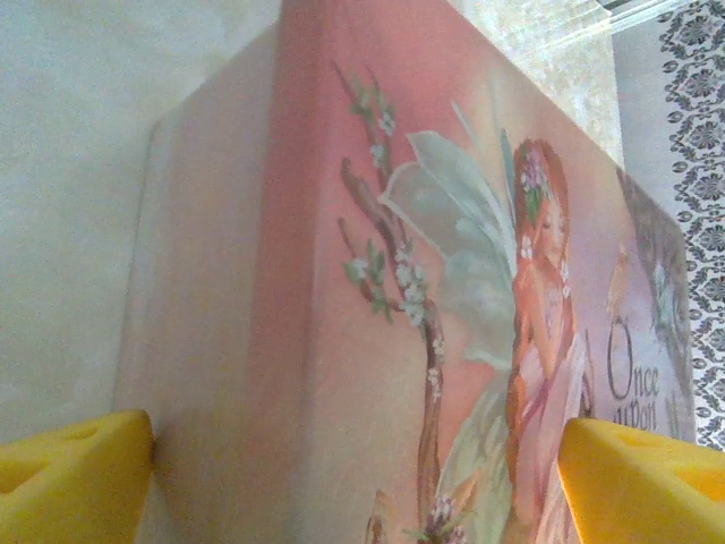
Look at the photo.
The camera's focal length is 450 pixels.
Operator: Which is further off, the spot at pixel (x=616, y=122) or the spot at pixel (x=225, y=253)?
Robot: spot at pixel (x=616, y=122)
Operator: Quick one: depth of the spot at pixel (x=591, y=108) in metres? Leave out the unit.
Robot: 0.44
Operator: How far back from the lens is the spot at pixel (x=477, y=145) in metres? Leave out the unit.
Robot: 0.09
